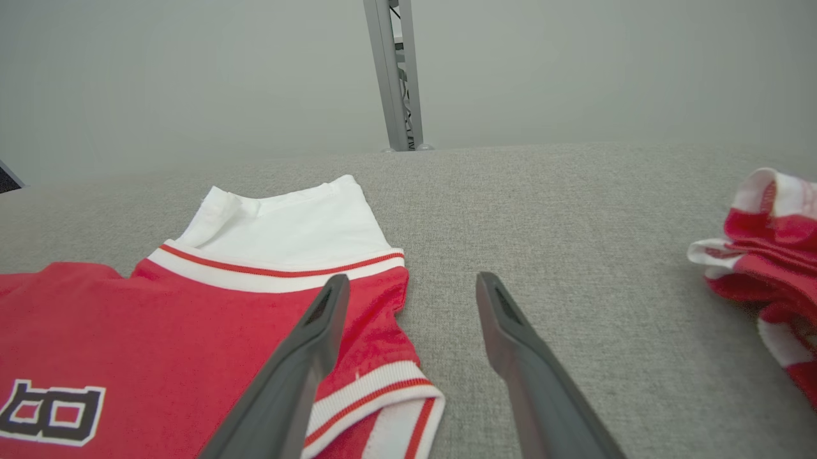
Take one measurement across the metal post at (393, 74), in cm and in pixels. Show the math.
Actual size ~ 6.5 cm
Edge pixels: (377, 76), (416, 72)
Size in pixels = sqrt((416 - 377)**2 + (76 - 72)**2) = 39 px
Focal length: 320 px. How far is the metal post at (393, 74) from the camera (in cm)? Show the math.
Depth = focal length * actual size / size in pixels = 320 * 6.5 / 39 = 53.3 cm
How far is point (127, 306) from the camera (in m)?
0.170
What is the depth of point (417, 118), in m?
0.571
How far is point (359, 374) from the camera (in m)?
0.129
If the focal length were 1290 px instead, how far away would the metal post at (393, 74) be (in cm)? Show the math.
Depth = focal length * actual size / size in pixels = 1290 * 6.5 / 39 = 215.0 cm
